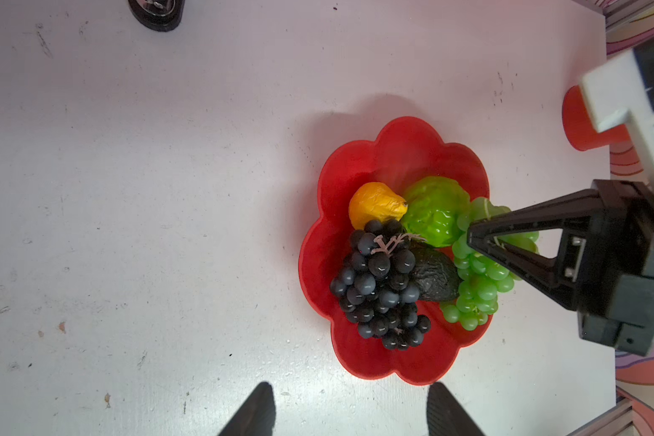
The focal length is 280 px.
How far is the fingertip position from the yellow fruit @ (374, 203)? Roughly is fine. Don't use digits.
Nineteen centimetres.
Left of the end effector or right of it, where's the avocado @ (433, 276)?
Right.
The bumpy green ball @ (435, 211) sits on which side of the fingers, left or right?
Right.
